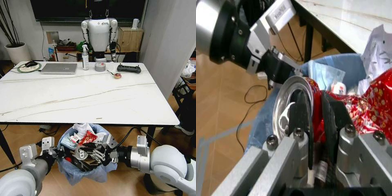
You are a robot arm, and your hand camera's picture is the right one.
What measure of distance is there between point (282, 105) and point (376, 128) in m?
0.10

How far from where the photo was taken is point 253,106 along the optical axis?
4.697ft

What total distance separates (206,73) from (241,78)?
1.989 feet

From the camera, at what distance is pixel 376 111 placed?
0.12 meters

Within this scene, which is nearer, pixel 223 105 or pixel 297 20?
pixel 223 105

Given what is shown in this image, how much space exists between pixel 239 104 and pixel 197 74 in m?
0.97

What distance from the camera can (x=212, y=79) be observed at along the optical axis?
1.84 m

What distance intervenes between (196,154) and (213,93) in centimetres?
63.4

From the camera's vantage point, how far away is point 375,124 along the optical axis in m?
0.12

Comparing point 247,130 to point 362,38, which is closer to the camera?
point 362,38

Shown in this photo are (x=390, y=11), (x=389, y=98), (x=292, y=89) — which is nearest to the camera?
(x=389, y=98)

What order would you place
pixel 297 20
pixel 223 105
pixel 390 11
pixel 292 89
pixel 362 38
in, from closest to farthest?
pixel 292 89 < pixel 362 38 < pixel 390 11 < pixel 223 105 < pixel 297 20

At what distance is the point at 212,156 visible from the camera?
1147 mm

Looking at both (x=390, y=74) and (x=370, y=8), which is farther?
(x=370, y=8)

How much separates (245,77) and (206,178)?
0.99m

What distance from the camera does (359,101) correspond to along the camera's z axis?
5.27 inches

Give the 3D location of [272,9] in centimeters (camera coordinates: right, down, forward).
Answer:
(-3.5, -10.7, 21.6)

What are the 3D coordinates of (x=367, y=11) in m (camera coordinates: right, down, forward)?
(0.269, -0.238, 0.470)

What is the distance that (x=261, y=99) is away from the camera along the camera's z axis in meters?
1.48

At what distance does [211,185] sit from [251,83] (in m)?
0.91

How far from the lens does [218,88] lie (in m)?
1.71

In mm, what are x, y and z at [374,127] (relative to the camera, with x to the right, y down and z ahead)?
(76, 21, 122)

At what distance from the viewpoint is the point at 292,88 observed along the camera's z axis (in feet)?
0.48
